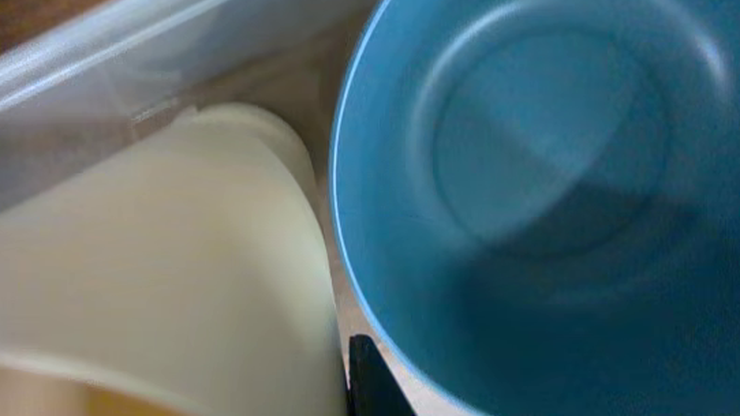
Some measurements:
Prompt: distance camera the spot at x=343, y=307
(in mm)
Response: 232

Prompt: distance camera the spot at x=623, y=314
(in mm)
Response: 179

Prompt: distance camera the spot at x=309, y=409
(in mm)
Response: 63

Prompt: distance camera the spot at x=180, y=71
(in mm)
Response: 200

Prompt: distance camera the spot at x=352, y=244
(in mm)
Response: 133

Prompt: distance camera the spot at x=537, y=253
(in mm)
Response: 195

